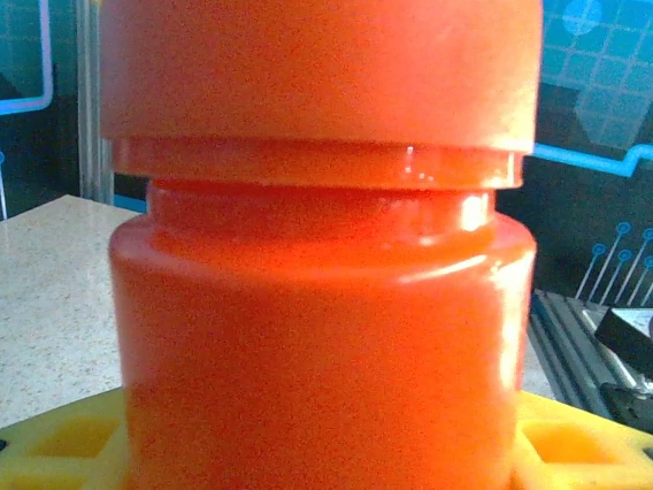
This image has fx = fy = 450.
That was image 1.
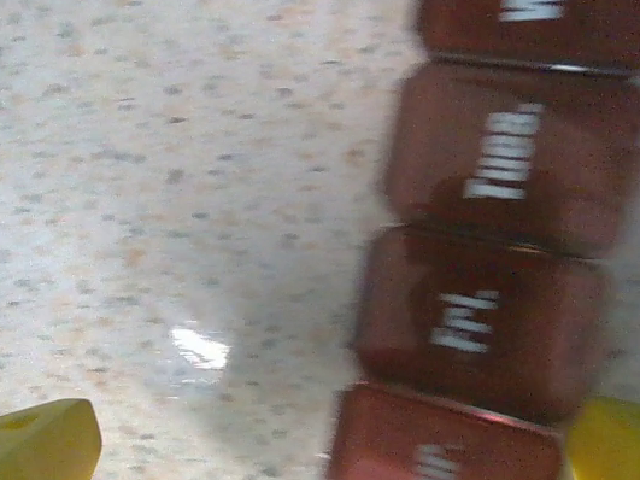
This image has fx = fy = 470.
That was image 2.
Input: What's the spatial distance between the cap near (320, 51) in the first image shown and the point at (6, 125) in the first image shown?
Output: 67.1 centimetres
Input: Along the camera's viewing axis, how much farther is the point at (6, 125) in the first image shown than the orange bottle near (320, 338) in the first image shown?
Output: 50.8 centimetres
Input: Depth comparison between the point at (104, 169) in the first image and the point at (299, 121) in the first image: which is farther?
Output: the point at (104, 169) in the first image
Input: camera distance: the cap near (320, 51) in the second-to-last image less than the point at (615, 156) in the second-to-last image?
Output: yep
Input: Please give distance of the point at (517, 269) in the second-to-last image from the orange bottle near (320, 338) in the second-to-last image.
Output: 2.5 centimetres
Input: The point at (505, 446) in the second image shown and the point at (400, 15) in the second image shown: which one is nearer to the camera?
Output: the point at (505, 446) in the second image shown
